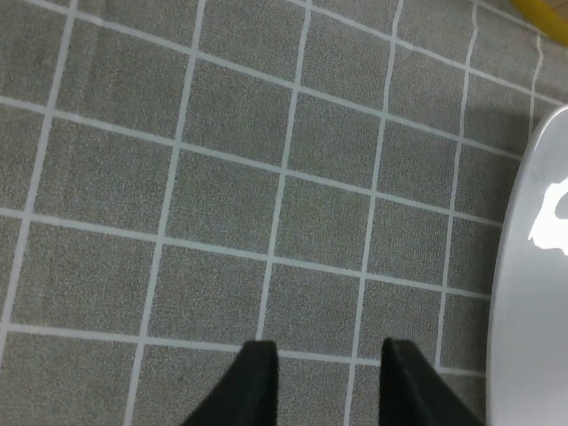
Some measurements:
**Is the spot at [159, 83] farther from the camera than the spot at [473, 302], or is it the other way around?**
The spot at [473, 302].

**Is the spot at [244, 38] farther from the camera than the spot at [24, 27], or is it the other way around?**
The spot at [244, 38].

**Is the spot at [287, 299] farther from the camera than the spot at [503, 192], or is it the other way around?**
The spot at [503, 192].

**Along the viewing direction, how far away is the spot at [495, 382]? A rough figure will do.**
Approximately 30cm.

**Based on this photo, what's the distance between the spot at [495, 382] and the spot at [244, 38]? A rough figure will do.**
Approximately 20cm.

